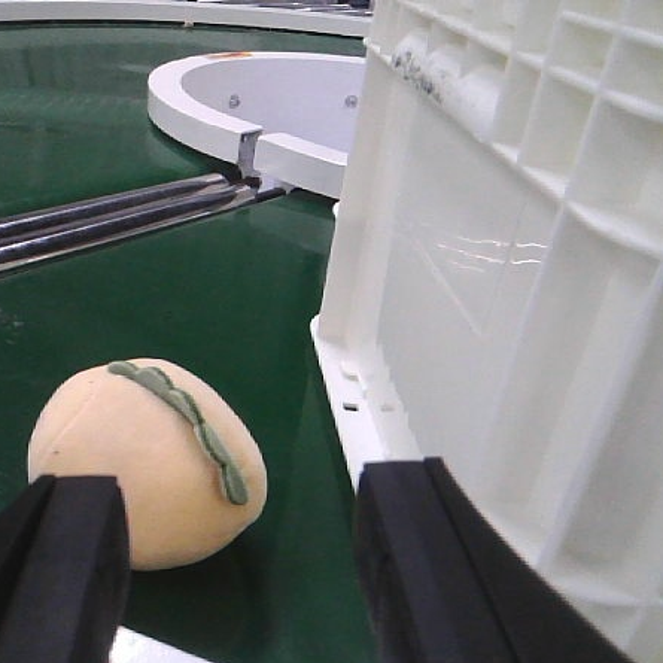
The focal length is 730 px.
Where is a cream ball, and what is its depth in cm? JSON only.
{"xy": [143, 464], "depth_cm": 28.1}
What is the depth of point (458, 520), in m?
0.093
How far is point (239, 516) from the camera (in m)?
0.285
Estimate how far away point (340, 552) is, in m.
0.305
